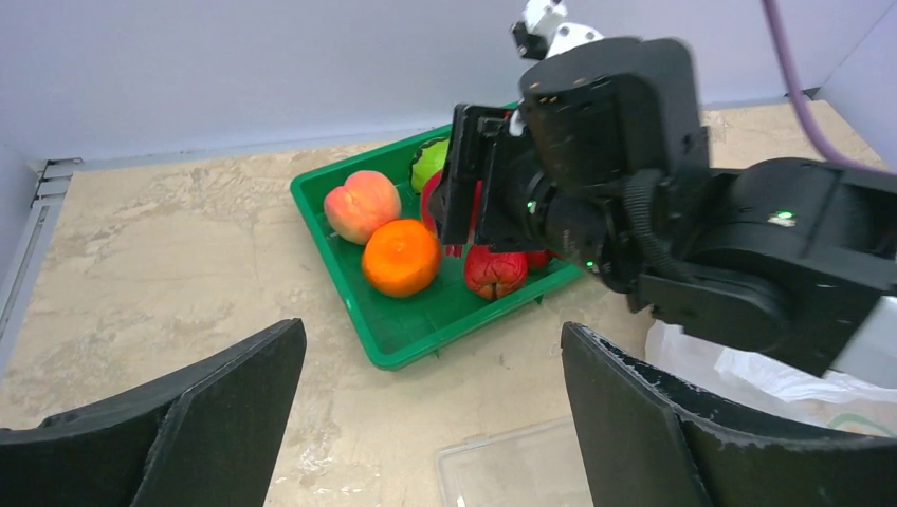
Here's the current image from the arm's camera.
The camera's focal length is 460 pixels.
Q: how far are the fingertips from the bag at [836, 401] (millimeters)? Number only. 296
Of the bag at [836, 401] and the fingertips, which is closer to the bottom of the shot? The bag at [836, 401].
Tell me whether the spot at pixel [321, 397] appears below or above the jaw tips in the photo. Below.
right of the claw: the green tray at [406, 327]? No.
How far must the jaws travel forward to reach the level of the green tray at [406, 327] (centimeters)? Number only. 17.9
